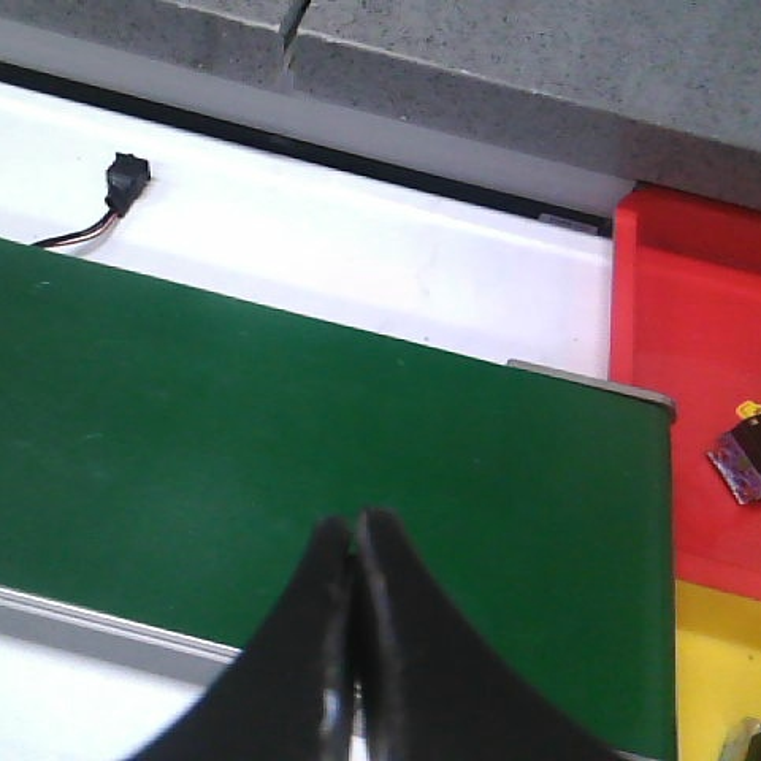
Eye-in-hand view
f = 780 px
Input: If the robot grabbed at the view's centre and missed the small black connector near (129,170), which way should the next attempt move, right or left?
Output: Left.
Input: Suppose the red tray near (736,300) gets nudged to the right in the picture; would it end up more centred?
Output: No.
